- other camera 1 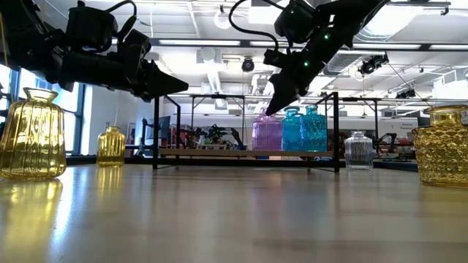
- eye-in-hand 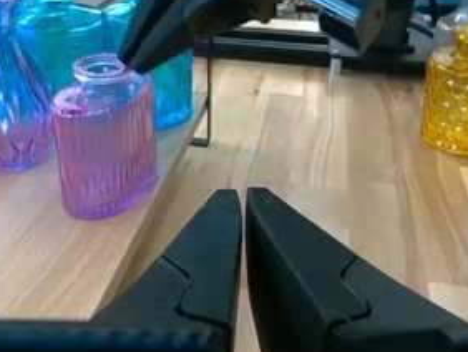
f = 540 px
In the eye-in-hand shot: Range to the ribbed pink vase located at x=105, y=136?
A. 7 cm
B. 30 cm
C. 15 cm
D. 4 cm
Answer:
B.
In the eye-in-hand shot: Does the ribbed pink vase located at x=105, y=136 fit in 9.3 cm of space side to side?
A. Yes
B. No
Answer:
A.
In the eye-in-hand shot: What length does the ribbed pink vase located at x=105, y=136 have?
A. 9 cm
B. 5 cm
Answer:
A.
